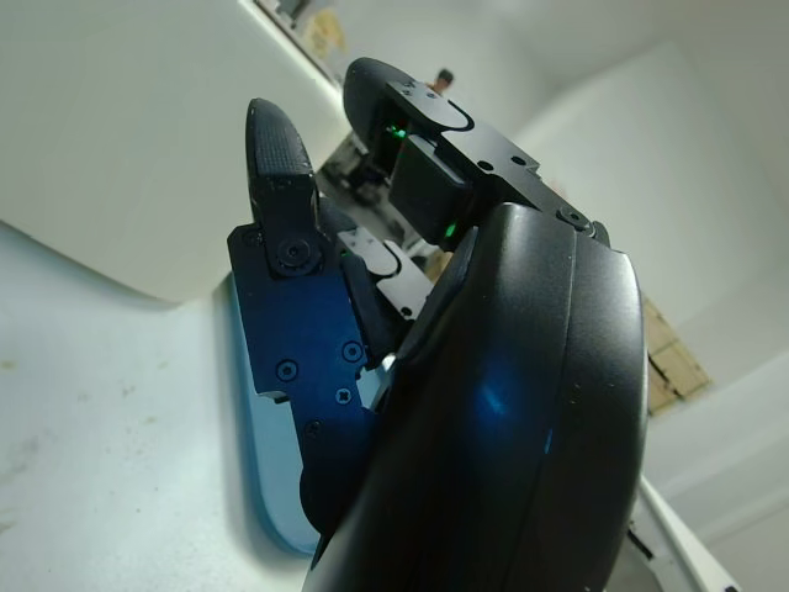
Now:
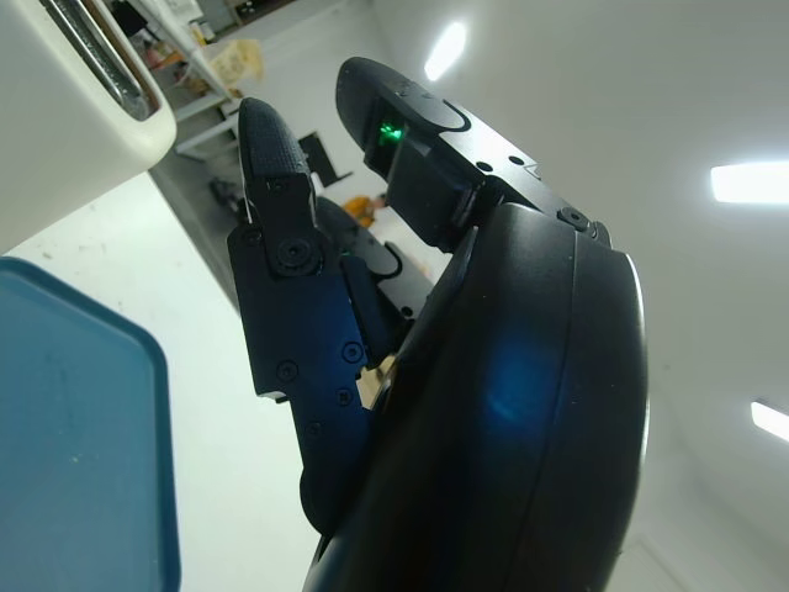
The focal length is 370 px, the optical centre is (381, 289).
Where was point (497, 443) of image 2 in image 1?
on the gripper
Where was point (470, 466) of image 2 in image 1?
on the gripper
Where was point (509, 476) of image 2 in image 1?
on the gripper
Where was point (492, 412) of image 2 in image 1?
on the gripper
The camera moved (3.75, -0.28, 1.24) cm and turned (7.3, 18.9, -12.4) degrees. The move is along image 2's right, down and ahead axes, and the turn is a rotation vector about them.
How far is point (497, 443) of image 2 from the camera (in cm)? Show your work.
Match in image 1: it moves with the camera, so can't triangulate
Depth ≈ 5.2 cm
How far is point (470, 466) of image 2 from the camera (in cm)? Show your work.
Match in image 1: it moves with the camera, so can't triangulate
Depth ≈ 5.1 cm
